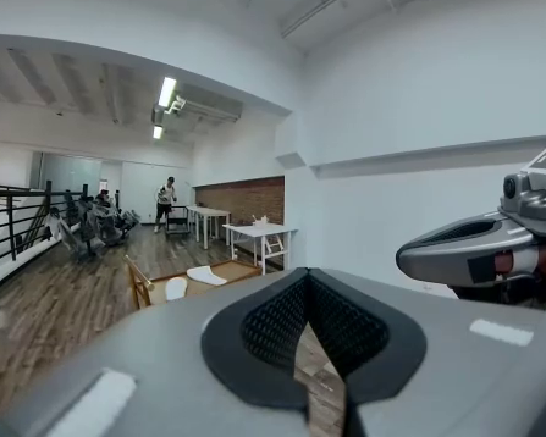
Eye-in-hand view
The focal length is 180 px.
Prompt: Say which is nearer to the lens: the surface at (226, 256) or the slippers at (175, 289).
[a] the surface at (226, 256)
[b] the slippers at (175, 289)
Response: b

